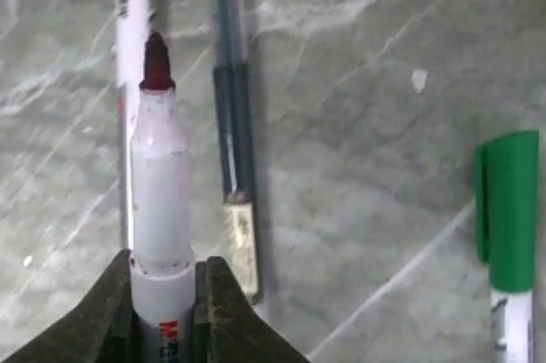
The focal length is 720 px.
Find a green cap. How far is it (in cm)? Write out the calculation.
Pixel: (507, 155)
Edges: (507, 135), (507, 291)
Apparent size = 291 - 135 = 156 px
Actual size ~ 4.0 cm
Distance from the camera = focal length * actual size / apparent size = 720 * 4.0 / 156 = 18.5 cm
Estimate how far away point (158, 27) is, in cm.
18.8
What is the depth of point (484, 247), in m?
0.186
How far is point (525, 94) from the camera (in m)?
0.178
